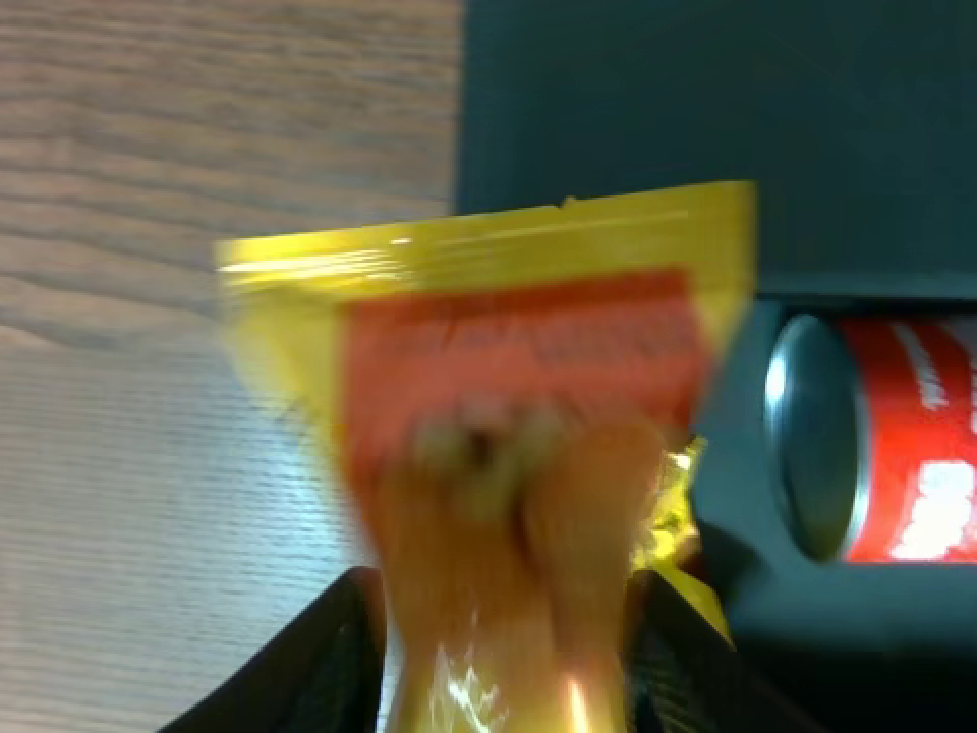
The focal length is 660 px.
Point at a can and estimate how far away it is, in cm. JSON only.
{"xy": [955, 420], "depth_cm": 14.5}
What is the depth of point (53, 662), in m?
0.272
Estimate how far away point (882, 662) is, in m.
0.243
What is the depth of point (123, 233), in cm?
21.8
